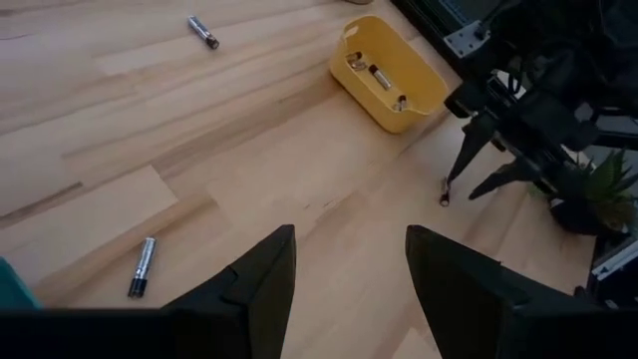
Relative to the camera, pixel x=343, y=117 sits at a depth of 41.2 cm.
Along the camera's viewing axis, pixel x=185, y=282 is 25.3 cm out.
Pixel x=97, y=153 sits 26.5 cm from the camera.
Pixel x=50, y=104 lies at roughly 26.6 cm from the camera.
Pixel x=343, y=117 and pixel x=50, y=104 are 29.3 cm apart.
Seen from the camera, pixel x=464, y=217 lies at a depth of 42.7 cm.
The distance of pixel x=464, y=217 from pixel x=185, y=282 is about 34.5 cm.
